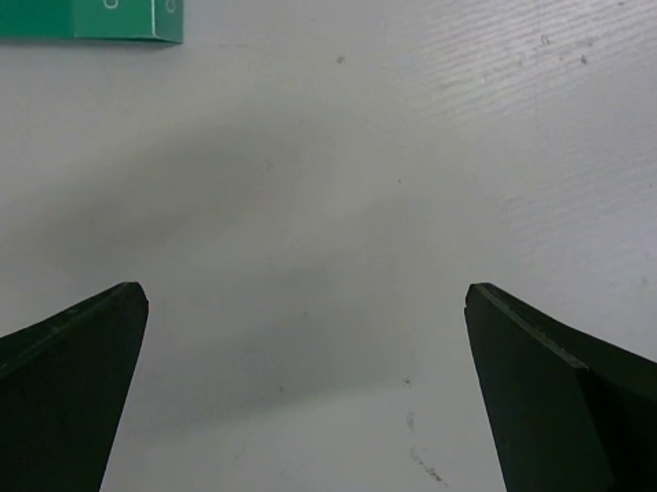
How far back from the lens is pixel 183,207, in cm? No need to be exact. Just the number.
25

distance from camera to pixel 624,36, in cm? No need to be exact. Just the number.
22

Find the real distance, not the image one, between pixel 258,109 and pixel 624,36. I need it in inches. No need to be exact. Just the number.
6

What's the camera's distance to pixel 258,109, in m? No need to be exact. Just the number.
0.23

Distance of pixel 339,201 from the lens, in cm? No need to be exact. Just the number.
24

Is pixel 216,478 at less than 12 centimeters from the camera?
no

